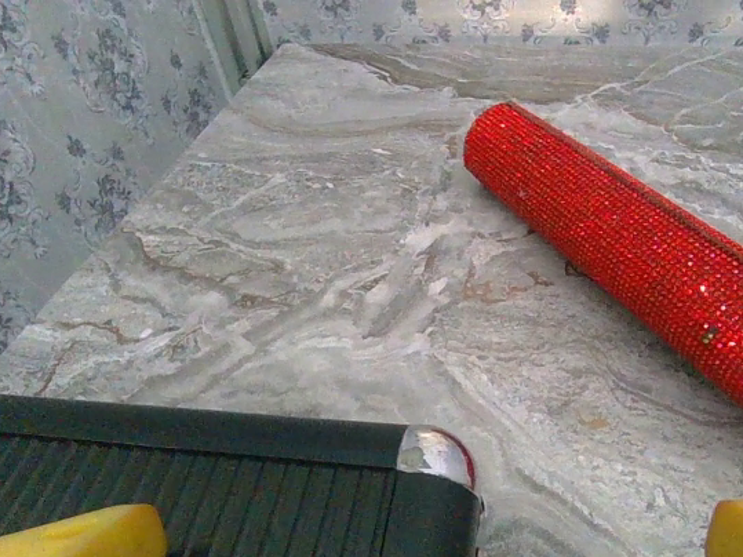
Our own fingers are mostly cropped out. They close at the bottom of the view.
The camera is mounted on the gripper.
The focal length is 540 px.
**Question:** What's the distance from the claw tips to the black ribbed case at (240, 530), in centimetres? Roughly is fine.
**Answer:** 4

